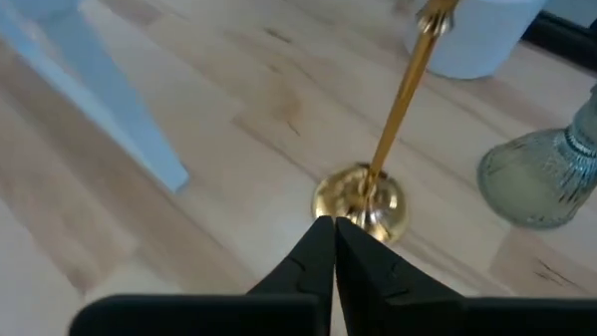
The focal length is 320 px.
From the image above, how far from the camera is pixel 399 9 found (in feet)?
1.100

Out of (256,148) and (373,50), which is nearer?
(256,148)

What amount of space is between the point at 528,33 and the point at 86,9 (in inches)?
17.43

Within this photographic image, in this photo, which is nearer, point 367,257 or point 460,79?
point 367,257

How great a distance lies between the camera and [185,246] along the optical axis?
0.218 metres

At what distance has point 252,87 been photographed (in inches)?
11.28

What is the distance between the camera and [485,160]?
0.242 metres

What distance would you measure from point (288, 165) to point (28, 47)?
0.270 meters

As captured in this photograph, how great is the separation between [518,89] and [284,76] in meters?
0.205

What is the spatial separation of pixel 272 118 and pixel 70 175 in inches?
6.31

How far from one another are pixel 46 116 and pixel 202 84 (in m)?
0.132

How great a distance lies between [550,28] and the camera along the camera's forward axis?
29.1 cm

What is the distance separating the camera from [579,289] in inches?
7.82

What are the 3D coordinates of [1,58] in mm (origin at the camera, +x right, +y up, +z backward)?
(-279, 103, -311)

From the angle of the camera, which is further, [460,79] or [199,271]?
[460,79]

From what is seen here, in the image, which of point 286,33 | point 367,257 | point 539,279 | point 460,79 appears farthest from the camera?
point 286,33

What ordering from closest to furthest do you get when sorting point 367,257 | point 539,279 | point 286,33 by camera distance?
point 367,257, point 539,279, point 286,33

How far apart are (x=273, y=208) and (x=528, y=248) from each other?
0.571ft

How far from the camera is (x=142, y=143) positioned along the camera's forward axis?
0.186m

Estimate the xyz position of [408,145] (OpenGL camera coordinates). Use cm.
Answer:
(8.6, 1.8, -25.4)

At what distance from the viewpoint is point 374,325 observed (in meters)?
0.063

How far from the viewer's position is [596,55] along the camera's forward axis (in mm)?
279

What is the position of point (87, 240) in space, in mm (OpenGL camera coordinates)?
(-144, -50, -222)
